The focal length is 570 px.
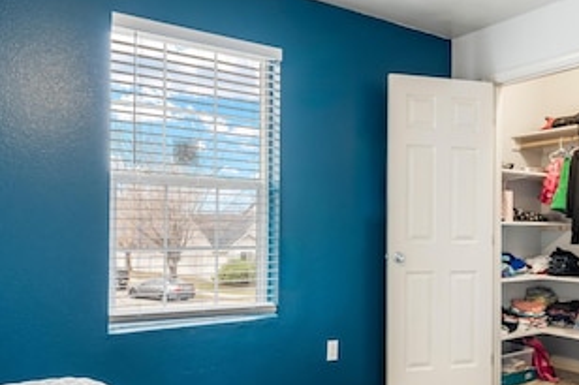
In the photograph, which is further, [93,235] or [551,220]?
[551,220]

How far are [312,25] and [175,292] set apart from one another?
1.68 meters

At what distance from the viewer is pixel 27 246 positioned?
2.51 metres

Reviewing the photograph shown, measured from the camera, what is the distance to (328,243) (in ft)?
10.8

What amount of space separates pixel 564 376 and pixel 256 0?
11.1 ft

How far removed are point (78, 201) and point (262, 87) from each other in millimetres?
1158

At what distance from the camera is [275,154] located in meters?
3.18

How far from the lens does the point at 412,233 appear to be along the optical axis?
3397 millimetres

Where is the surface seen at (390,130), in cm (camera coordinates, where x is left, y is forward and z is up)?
(-62, 341, 37)

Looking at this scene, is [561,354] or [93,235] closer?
[93,235]

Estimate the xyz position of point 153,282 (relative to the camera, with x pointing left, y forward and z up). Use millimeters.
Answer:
(657, 2848, -452)

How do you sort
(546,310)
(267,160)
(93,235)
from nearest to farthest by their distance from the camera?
(93,235), (267,160), (546,310)

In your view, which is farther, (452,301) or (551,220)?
(551,220)

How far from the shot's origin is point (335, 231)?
3324 millimetres

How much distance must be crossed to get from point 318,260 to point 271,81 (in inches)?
40.8

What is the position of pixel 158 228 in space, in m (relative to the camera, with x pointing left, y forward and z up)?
(0.63, 2.87, -0.18)

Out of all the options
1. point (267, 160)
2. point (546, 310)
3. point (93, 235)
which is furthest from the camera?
point (546, 310)

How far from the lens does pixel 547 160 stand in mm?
4379

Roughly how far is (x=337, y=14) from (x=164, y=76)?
45.3 inches

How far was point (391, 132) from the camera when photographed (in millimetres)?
3416

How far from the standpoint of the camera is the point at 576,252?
4109mm

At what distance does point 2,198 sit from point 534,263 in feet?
11.4

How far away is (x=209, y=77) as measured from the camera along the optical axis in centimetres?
303
